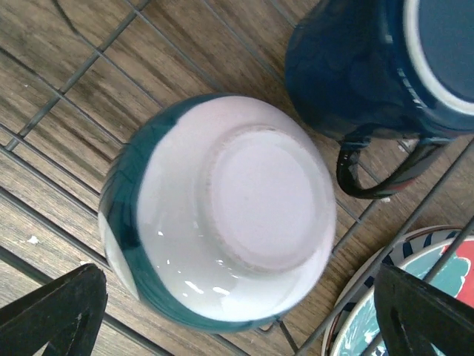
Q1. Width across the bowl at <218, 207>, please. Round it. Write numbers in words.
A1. ten centimetres

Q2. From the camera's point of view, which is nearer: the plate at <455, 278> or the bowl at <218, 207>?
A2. the bowl

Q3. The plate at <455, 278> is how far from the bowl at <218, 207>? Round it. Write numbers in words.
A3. twenty-four centimetres

